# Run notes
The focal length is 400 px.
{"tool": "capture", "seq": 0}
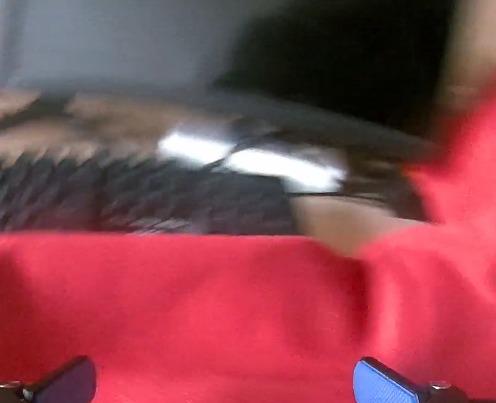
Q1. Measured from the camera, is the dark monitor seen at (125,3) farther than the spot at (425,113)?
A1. no

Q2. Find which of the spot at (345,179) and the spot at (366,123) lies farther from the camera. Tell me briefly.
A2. That's the spot at (345,179).

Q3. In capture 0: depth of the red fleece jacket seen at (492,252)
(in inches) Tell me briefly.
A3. 10.1in.

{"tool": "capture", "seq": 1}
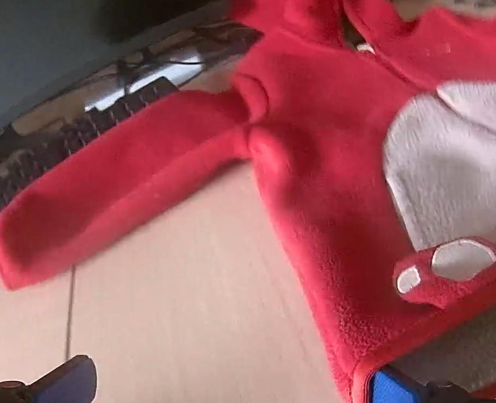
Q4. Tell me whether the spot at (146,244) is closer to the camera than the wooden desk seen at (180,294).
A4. no

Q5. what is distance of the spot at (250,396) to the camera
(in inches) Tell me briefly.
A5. 6.7in or so.

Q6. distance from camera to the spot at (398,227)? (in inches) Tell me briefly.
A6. I'd say 8.2in.

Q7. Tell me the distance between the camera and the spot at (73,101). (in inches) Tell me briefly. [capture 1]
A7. Its depth is about 15.7in.

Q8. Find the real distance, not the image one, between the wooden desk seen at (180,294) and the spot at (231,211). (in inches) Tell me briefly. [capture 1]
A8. Estimated: 2.5in.

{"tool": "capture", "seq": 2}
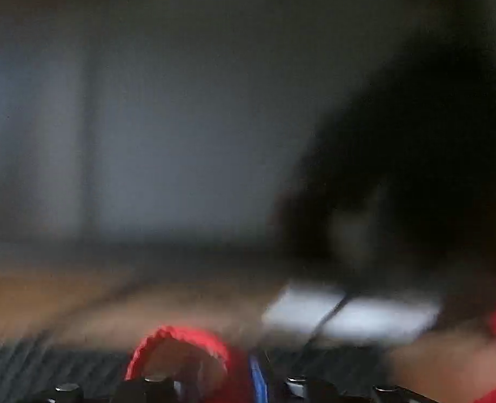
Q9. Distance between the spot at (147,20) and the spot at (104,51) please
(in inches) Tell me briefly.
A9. About 1.8in.

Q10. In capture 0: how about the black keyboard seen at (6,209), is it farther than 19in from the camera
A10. no

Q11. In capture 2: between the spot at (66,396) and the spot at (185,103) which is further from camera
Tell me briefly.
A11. That would be the spot at (185,103).

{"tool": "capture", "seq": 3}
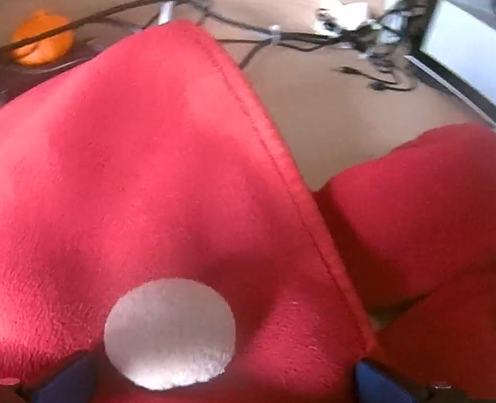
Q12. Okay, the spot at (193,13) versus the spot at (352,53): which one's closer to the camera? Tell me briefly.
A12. It's the spot at (193,13).

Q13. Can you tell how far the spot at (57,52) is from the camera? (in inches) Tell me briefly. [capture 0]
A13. About 10.2in.

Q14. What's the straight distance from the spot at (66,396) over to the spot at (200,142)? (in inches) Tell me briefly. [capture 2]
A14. roughly 10.2in

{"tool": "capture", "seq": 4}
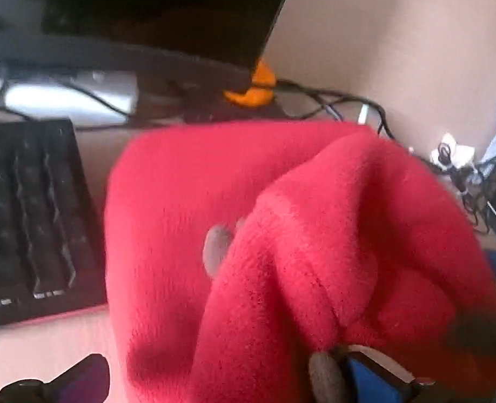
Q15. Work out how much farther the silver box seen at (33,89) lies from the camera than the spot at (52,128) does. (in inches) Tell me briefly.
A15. 1.7in farther.

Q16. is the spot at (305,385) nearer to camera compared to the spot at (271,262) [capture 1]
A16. yes

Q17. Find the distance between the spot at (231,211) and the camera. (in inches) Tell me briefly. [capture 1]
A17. About 10.0in.

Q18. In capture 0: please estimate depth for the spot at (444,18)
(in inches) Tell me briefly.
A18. 10.0in.

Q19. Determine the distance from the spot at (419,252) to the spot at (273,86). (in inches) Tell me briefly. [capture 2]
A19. Approximately 6.8in.

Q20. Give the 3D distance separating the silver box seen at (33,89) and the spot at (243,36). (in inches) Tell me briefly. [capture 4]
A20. I'd say 6.5in.

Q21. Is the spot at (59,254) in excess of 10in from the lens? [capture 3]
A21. no

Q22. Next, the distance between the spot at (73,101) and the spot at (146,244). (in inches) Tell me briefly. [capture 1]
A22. Best guess: 9.1in.

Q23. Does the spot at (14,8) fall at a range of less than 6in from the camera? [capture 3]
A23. no

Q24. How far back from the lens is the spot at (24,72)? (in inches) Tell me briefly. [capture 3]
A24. 11.3in from the camera.

